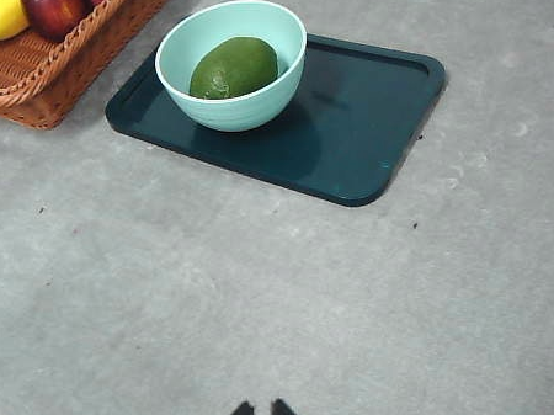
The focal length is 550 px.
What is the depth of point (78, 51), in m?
0.478
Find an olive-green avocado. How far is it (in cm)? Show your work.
Pixel: (235, 65)
Edge pixels: (195, 68), (277, 68)
Apparent size = 277 − 195 = 82 px
Physical size ≈ 6.6 cm
Depth = focal length × physical size ÷ apparent size = 550 × 6.6 ÷ 82 = 44.3 cm
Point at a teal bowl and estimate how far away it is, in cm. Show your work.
Pixel: (233, 110)
Edge pixels: (155, 65), (303, 65)
Apparent size = 303 − 155 = 148 px
Physical size ≈ 11.6 cm
Depth = focal length × physical size ÷ apparent size = 550 × 11.6 ÷ 148 = 43.1 cm
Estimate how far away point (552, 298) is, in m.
0.352
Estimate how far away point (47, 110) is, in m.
0.492
